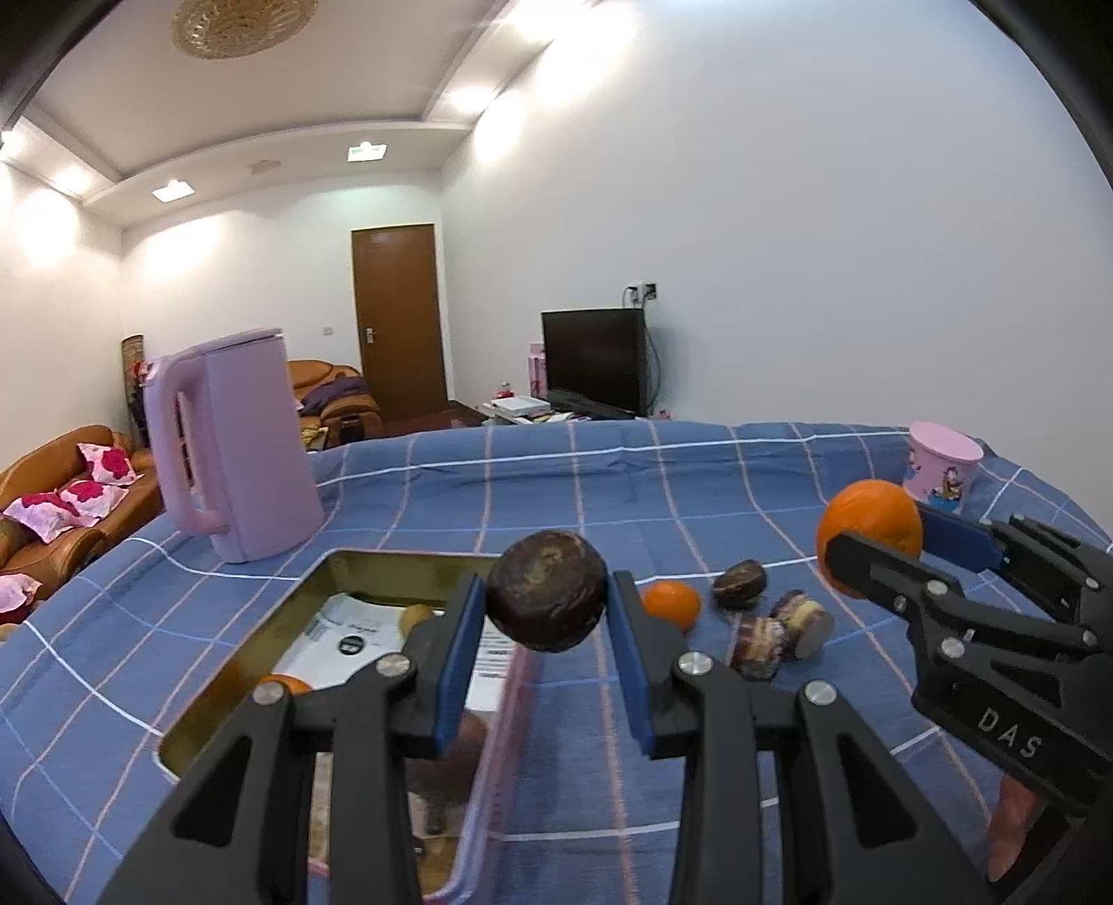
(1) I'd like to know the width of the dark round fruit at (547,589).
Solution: Around 3.5 cm
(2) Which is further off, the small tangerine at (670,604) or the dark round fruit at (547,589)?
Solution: The small tangerine
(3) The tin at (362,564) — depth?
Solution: Around 27.0 cm
